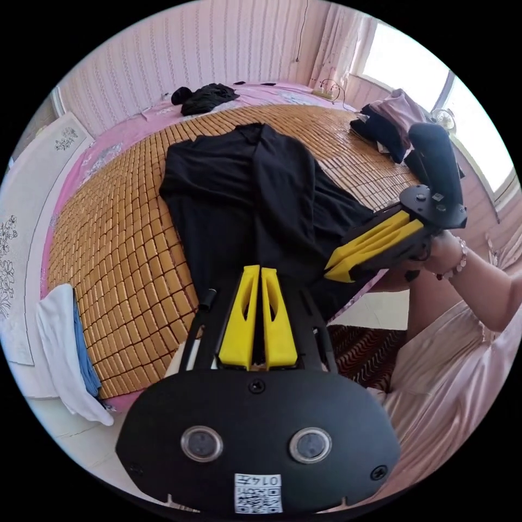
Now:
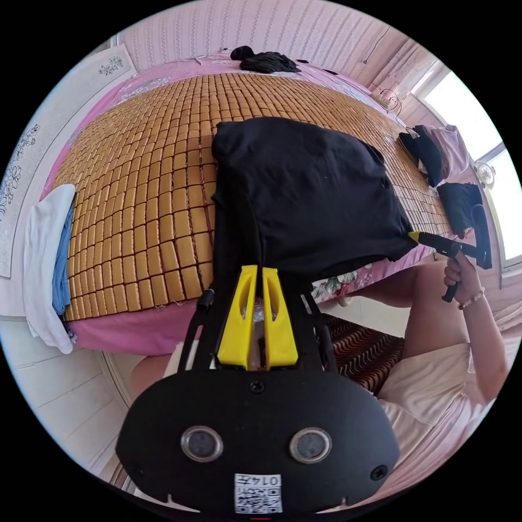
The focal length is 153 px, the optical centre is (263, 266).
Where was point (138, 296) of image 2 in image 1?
[156, 372]
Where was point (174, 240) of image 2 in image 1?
[168, 323]
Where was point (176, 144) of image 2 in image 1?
[143, 230]
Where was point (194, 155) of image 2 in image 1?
[160, 240]
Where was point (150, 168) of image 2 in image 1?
[128, 260]
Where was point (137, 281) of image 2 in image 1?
[152, 361]
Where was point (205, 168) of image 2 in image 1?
[173, 251]
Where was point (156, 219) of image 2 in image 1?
[149, 308]
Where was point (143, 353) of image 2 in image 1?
hidden
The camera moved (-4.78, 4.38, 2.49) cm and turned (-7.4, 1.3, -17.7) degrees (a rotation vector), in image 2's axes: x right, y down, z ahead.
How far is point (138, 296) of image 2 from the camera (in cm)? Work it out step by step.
Match in image 1: (156, 372)
Lens distortion: too large to triangulate
Depth by eye ≈ 14.8 cm
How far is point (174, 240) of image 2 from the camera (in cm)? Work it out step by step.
Match in image 1: (168, 323)
Lens distortion: too large to triangulate
Depth by eye ≈ 16.2 cm
